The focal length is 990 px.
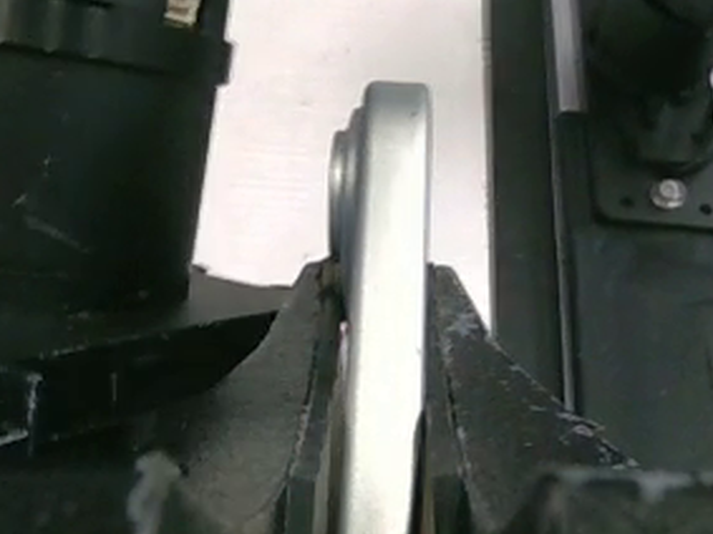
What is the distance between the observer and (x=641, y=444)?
424 millimetres

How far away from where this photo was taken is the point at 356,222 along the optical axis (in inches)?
4.42

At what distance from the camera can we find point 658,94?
1.574 feet

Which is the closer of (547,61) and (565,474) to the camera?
(565,474)

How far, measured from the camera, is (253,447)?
3.28 inches

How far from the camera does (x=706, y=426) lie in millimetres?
430

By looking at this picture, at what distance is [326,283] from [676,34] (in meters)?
0.361

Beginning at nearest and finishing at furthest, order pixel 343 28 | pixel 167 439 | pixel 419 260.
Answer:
pixel 167 439 → pixel 419 260 → pixel 343 28

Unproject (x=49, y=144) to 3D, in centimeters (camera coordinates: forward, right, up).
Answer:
(11.8, -3.6, 1.5)

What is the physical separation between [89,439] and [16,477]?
0.087m

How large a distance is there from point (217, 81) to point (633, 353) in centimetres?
34.0

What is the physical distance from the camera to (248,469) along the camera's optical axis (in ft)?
0.253

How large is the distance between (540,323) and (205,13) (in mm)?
337

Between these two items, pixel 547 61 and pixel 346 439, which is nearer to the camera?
pixel 346 439

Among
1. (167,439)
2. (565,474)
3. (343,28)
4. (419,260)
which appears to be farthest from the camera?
(343,28)

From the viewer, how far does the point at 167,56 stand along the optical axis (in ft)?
0.407

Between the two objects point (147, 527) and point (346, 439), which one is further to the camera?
point (346, 439)

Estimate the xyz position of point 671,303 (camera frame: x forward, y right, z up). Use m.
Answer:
(0.451, 0.145, -0.016)

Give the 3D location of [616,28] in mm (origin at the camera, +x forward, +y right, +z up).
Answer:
(467, 126, 115)

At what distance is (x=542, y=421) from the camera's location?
0.088 metres

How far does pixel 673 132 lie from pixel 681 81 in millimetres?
25

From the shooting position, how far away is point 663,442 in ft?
1.395

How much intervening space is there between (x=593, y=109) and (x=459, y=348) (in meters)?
0.400
